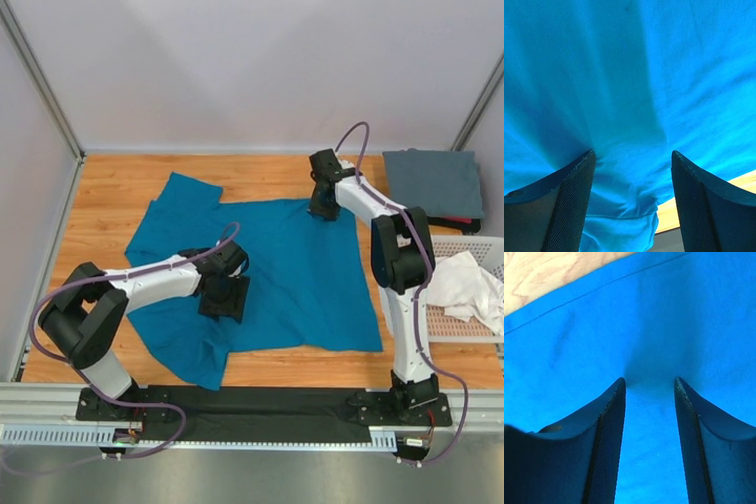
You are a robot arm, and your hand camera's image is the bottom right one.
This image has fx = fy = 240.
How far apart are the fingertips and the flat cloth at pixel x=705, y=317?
5.2 centimetres
